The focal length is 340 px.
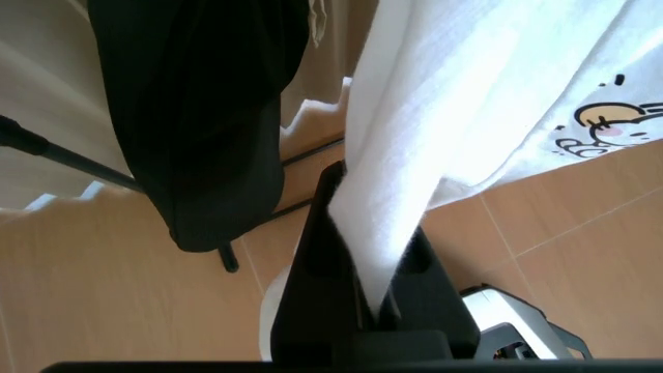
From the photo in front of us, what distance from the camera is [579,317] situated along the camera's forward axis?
110.0cm

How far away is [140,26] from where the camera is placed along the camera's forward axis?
235 mm

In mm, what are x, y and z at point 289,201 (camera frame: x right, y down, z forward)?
(-147, 60, 1207)

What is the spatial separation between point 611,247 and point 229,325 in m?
1.336

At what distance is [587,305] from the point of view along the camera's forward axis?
110.8 cm

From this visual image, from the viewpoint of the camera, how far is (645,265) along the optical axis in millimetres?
1134

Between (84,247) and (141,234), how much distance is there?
0.211 metres

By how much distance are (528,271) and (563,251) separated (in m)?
0.144

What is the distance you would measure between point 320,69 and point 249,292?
0.776 metres

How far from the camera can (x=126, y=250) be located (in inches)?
47.07

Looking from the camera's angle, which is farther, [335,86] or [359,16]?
[335,86]

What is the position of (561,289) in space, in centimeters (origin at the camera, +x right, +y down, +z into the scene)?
(78.1, 35.5, 112.3)

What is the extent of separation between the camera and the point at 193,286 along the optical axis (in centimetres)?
115.8

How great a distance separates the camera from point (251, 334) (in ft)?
3.652

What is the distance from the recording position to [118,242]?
3.946ft

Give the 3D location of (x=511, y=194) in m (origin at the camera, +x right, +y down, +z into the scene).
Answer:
(0.652, 0.035, 1.207)

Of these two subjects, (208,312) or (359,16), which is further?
(208,312)

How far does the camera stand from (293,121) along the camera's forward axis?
4.192 feet

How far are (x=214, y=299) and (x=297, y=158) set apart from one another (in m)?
0.574

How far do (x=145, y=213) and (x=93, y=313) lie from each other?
1.229 feet

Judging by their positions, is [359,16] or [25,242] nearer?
[359,16]
